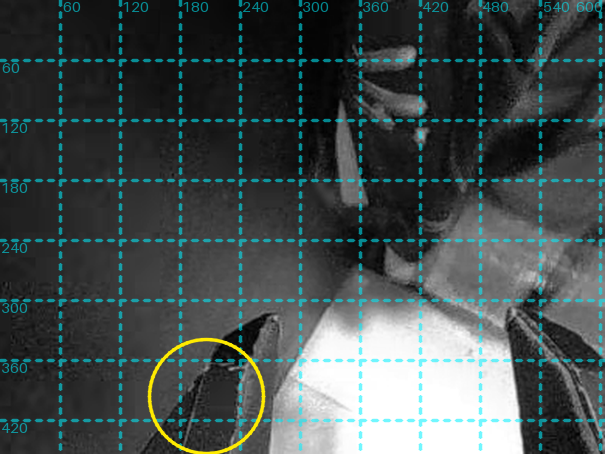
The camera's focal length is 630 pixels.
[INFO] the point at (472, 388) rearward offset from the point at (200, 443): 61 cm
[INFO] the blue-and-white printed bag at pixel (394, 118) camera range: 29 cm
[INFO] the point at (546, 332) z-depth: 10 cm
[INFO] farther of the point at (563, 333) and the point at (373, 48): the point at (373, 48)
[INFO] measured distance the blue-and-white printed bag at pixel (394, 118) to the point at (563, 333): 20 cm
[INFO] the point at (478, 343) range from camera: 71 cm
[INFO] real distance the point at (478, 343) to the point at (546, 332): 65 cm
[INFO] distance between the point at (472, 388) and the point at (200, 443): 66 cm
